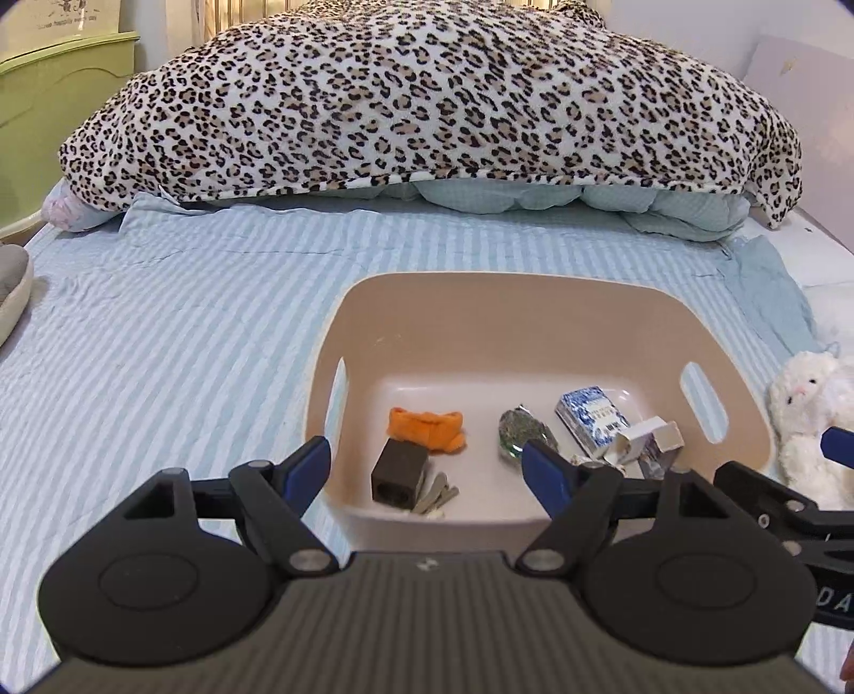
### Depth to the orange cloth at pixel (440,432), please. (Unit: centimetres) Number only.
30.1

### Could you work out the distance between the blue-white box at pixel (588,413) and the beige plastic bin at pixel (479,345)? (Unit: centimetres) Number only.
11.5

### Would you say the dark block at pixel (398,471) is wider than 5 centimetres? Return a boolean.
False

